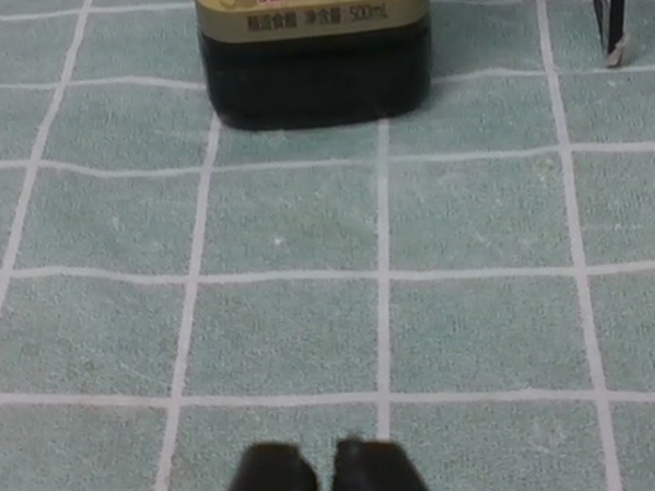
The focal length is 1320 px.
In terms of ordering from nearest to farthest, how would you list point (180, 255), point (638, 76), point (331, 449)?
1. point (331, 449)
2. point (180, 255)
3. point (638, 76)

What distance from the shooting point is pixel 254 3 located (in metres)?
0.339

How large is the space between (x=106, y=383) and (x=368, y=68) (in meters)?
0.114

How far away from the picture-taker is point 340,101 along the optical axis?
1.195 ft

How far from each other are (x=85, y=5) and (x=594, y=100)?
16.5cm

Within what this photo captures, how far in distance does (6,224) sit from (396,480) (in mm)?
258

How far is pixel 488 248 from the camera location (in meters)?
0.334

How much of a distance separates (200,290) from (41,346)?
4.1 centimetres

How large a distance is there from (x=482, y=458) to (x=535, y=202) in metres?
0.084

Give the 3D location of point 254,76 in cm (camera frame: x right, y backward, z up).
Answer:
(-2.0, -35.6, 4.6)

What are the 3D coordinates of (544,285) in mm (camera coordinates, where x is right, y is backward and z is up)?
(53, -324, -10)

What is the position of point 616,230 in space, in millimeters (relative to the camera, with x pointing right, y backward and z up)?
(73, -336, 4)

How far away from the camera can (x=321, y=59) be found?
354 mm

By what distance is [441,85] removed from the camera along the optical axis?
0.384 metres

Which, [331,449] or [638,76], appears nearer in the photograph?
[331,449]

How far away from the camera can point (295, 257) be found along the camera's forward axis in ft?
1.095

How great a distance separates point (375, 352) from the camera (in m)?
0.310

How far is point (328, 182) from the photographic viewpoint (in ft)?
1.164

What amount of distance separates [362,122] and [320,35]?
3.3 cm

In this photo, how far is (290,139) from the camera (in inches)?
14.48

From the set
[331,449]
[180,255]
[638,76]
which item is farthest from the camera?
[638,76]
